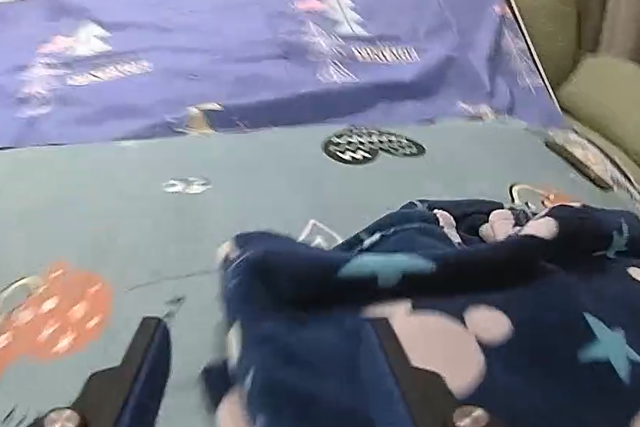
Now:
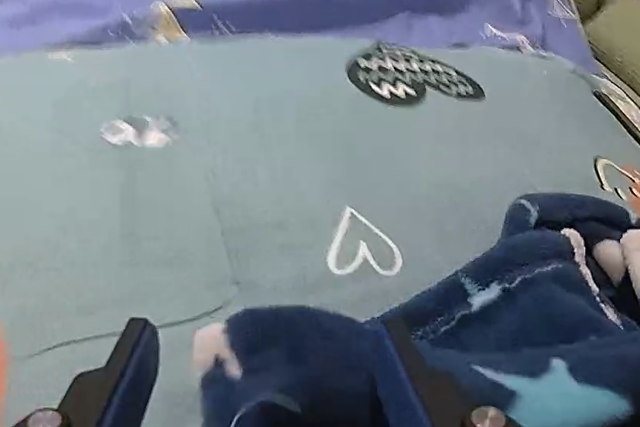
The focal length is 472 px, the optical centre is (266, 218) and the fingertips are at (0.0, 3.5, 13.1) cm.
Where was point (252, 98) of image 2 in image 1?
[258, 166]
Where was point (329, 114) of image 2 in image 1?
[307, 173]
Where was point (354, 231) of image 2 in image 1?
[315, 232]
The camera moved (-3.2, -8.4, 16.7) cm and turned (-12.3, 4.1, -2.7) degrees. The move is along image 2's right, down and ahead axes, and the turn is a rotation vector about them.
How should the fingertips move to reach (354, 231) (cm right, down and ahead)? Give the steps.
Same point in image 1: (315, 232)
Lens distortion: small
With the camera's turn undone = (315, 232) rotated by (12.3, -4.1, 2.7) degrees = (283, 131)
Shift in y = 131 - 231 = -100 px
Pixels from centre = 131 - 218 = -87 px
Depth = (focal length · move down - pixels from centre · move ahead) / shift = (472 · (-8.4) - (-87) · 16.7) / (-100) = (-3964.8 - (-1452.9)) / (-100) = -2511.9 / (-100) = 25.1 cm
Right of the camera = (x - centre x) · depth / focal length = (354 - 266) · 25.1 / 472 = 4.7 cm
Down from the camera = (y - centre y) · depth / focal length = (231 - 218) · 25.1 / 472 = 0.7 cm
From the fingertips = (right, down, depth) - fingertips = (4.7, 0.7, 25.1) - (0.0, 3.5, 13.1) = (4.7, -2.8, 12.0) cm
Between the fingers? no
